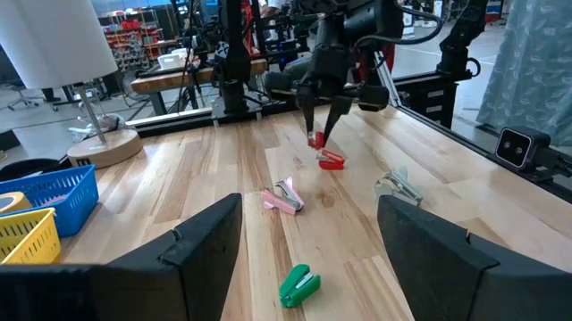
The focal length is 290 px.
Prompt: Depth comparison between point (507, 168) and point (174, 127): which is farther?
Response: point (174, 127)

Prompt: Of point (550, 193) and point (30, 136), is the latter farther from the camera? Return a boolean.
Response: true

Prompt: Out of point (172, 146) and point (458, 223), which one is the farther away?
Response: point (172, 146)

